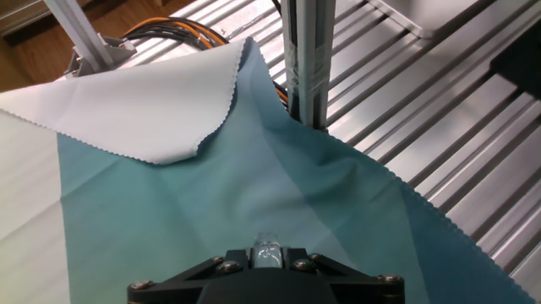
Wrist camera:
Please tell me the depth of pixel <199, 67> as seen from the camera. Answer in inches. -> 19 in.
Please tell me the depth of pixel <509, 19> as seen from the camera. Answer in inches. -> 21 in.
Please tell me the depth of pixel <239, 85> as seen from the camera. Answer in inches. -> 19 in.
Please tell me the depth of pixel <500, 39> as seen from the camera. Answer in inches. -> 21 in.
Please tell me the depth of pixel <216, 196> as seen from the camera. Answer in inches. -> 17 in.
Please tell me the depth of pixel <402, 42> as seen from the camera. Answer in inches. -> 21 in.
